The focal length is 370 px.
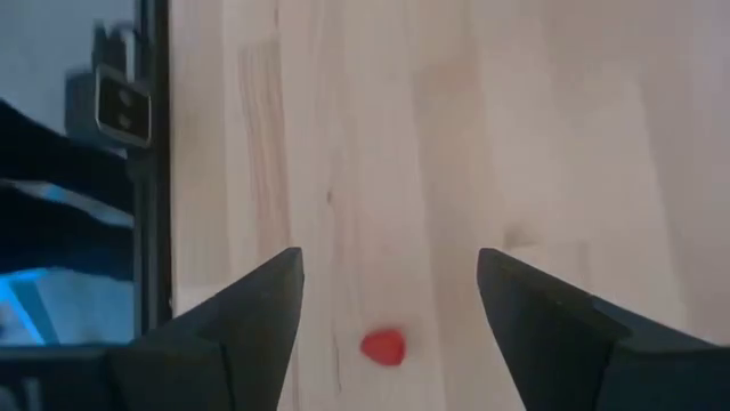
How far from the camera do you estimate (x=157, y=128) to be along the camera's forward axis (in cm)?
28.4

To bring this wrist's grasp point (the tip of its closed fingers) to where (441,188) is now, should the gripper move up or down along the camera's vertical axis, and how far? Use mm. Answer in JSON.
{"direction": "up", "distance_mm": 28}

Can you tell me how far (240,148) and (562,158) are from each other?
0.725 ft

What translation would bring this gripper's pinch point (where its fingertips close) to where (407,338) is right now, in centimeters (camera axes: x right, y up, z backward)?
(1.6, -6.7, -12.6)

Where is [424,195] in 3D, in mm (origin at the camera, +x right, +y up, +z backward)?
(39, 5, -244)

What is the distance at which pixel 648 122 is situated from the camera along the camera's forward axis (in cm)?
22.4

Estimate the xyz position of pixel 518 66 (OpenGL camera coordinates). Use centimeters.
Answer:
(10.0, 9.0, -24.3)

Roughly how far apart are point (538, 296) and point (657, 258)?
0.633 feet

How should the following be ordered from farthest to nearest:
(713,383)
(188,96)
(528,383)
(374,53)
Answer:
(188,96)
(374,53)
(528,383)
(713,383)

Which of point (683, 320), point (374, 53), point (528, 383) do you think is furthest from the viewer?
point (374, 53)

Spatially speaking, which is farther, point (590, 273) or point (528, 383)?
point (590, 273)

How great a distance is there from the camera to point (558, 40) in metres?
0.24

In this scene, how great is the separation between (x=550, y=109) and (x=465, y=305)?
0.445 ft

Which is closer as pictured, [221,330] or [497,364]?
[221,330]

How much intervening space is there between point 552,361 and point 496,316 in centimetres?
2.4

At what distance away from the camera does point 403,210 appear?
0.25 m

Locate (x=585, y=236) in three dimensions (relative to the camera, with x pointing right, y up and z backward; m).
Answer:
(0.133, -0.020, -0.223)

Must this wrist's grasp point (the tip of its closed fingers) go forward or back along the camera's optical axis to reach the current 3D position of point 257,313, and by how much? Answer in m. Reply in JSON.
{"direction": "back", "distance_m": 0.038}

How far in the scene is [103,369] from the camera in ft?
0.12

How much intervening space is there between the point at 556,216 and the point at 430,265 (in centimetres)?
8.3

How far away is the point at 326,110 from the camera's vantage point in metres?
0.27

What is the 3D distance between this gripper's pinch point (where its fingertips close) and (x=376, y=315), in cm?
14.2

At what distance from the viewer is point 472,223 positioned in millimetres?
237

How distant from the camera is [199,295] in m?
0.27

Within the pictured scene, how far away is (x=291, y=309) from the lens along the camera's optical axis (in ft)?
0.30

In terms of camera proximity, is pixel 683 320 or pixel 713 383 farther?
pixel 683 320

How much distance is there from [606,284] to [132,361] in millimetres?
247
